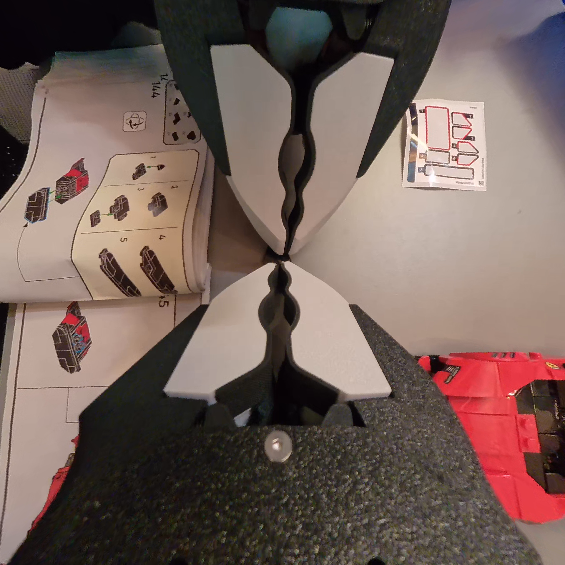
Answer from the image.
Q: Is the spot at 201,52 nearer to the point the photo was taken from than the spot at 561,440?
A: Yes.
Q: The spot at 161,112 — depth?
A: 17.1 cm.
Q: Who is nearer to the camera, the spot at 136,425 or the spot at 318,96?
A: The spot at 136,425.
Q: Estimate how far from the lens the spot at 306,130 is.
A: 9.3 cm.
